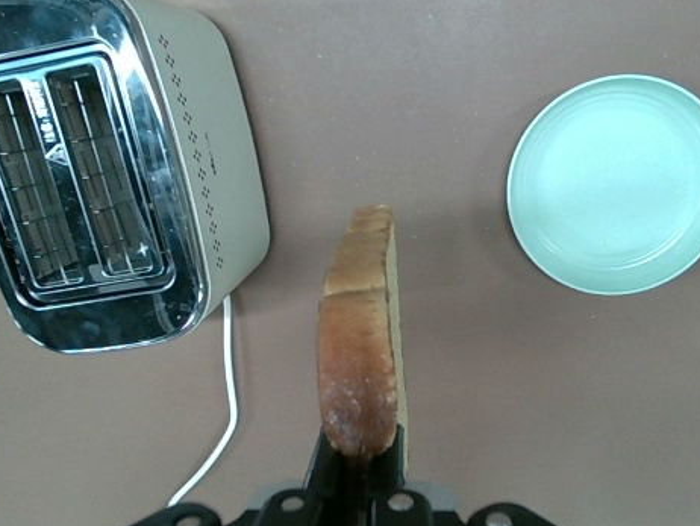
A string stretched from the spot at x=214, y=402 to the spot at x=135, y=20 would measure 407 mm.
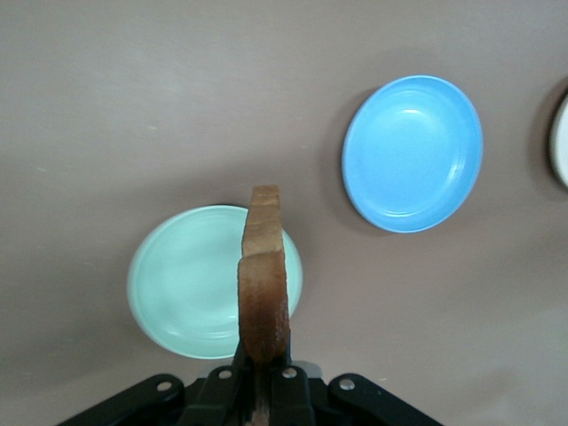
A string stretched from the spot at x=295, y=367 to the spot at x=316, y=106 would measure 351 mm.
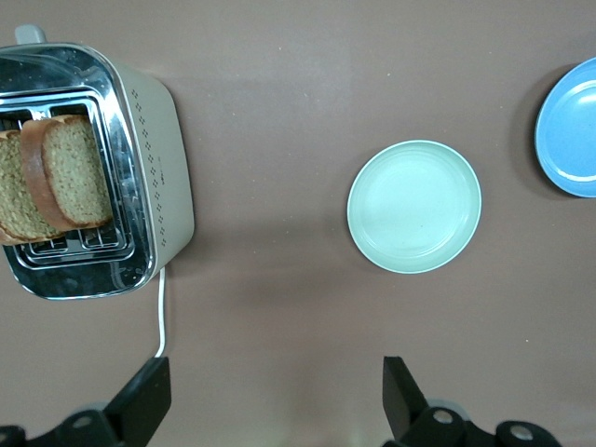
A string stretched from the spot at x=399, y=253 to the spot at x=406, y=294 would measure 74 mm.
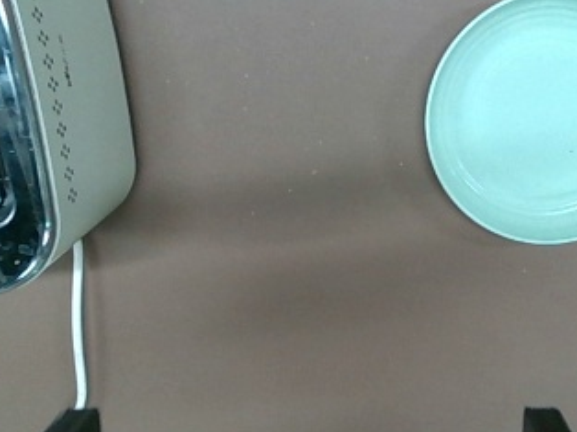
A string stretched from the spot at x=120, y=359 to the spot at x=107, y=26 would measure 279 mm.
